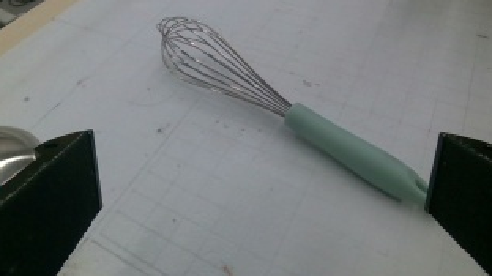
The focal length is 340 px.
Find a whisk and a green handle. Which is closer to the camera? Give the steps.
Whisk: pixel (202, 59), depth ≈ 36.6 cm
Green handle: pixel (361, 156), depth ≈ 24.9 cm
Comparison: 24.9 < 36.6
Answer: green handle
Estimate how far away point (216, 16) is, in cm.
41.7
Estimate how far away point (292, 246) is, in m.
0.231
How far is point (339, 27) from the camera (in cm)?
38.5
